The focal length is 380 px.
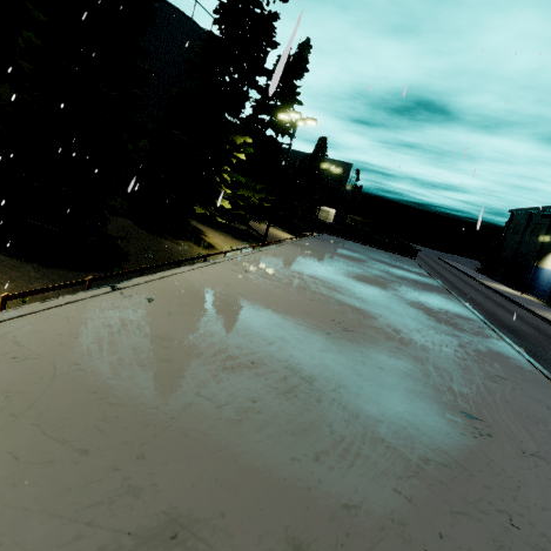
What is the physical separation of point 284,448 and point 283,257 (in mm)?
3235

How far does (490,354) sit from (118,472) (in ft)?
8.37

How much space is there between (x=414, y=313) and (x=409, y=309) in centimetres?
9

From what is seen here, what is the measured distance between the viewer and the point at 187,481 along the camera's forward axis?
833 mm

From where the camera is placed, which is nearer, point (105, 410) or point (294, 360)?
point (105, 410)

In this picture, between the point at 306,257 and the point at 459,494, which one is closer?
the point at 459,494

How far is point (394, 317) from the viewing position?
9.44ft

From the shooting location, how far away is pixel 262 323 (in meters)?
1.93

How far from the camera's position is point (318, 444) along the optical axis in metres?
1.10

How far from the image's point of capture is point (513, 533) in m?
0.99

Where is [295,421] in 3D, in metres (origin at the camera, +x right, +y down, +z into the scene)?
(0.06, 0.44, 1.18)

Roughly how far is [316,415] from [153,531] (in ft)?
2.12

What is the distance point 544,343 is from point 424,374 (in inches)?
1269

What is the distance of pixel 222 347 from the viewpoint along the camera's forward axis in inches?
60.1

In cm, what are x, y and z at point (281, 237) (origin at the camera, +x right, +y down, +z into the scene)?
(55, -439, 4212)

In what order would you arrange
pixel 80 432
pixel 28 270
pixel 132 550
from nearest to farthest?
pixel 132 550
pixel 80 432
pixel 28 270

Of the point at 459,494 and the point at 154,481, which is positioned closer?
the point at 154,481

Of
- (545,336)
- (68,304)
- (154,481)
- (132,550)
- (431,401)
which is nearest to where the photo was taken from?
(132,550)

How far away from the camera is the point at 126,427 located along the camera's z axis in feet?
3.06

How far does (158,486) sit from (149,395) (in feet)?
1.06

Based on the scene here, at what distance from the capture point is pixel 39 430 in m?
0.84

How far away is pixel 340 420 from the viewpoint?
126 cm

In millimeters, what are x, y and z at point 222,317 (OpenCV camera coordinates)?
(-264, 199, 1845)
